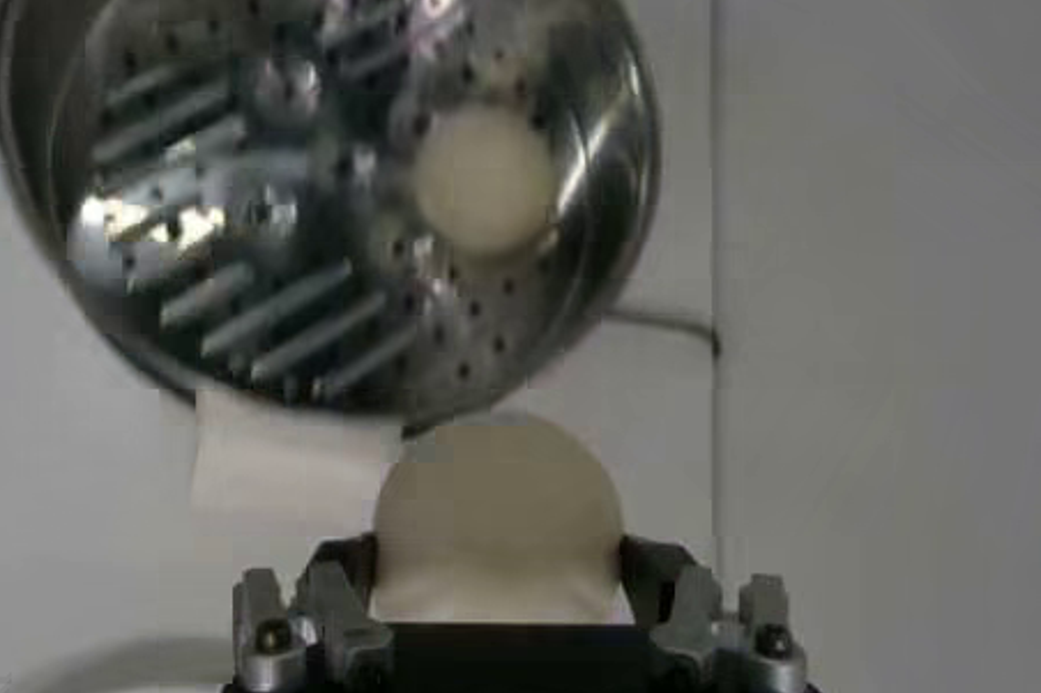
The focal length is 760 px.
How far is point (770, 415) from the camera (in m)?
0.603
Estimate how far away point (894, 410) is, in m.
0.636
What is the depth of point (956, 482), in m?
0.636
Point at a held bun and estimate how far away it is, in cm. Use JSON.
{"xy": [496, 516], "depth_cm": 22.1}
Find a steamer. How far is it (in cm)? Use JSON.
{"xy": [318, 157], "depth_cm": 39.8}
